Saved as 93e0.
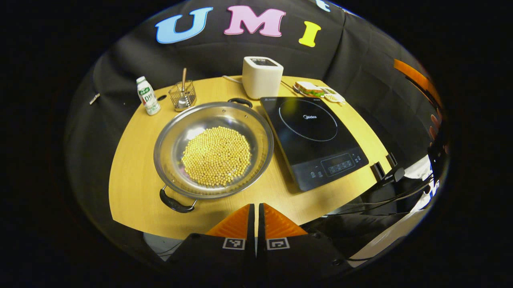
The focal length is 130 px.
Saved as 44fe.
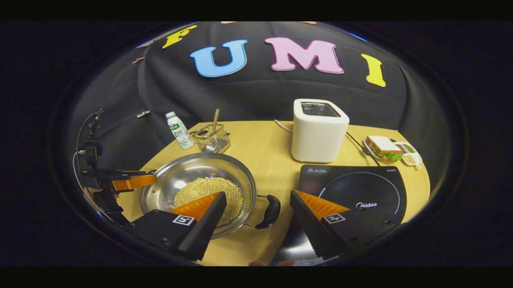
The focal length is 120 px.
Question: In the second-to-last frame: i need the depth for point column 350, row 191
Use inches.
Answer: 10.6 in

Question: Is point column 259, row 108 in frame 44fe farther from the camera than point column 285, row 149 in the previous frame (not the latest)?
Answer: yes

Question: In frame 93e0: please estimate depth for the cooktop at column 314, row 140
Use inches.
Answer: 12.1 in

